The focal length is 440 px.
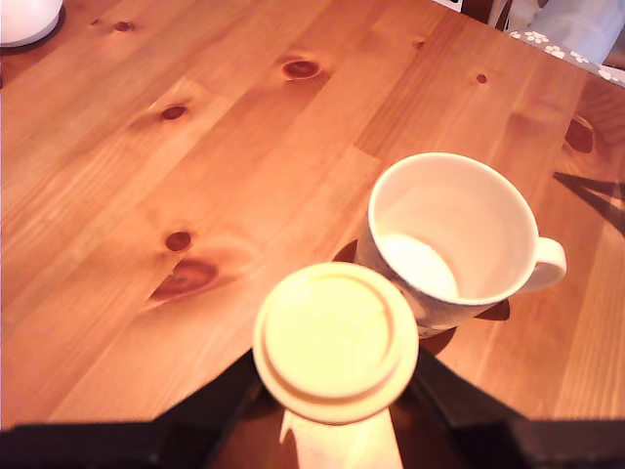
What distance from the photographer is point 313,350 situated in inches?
3.38

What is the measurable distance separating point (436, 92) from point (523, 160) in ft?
0.285

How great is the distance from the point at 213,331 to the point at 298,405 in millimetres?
176

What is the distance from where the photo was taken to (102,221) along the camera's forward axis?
27.4cm

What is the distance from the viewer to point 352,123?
0.334 m

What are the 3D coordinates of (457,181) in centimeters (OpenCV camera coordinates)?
(7.7, -2.8, 23.5)

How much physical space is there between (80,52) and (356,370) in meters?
0.352

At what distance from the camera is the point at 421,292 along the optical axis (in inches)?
7.40

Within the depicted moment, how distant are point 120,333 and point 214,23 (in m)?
0.260

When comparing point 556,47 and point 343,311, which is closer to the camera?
point 343,311

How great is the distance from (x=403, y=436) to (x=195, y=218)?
20.8cm

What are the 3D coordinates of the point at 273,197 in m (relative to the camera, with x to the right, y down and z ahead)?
(-0.025, -0.025, 0.296)

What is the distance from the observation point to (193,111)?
0.322m

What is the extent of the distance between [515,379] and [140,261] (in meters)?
0.229

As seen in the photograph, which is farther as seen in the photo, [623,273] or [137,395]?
[623,273]

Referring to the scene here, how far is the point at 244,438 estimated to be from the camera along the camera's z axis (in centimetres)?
8.8

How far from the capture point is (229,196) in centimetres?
29.3

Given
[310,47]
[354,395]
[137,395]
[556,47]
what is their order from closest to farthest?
1. [354,395]
2. [137,395]
3. [310,47]
4. [556,47]

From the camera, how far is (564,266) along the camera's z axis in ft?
0.729

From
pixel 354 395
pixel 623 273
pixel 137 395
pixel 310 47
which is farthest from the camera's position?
pixel 310 47

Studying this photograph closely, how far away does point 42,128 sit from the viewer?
0.988ft

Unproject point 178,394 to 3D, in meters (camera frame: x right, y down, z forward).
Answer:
(-0.069, 0.083, 0.233)

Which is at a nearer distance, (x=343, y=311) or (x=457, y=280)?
(x=343, y=311)
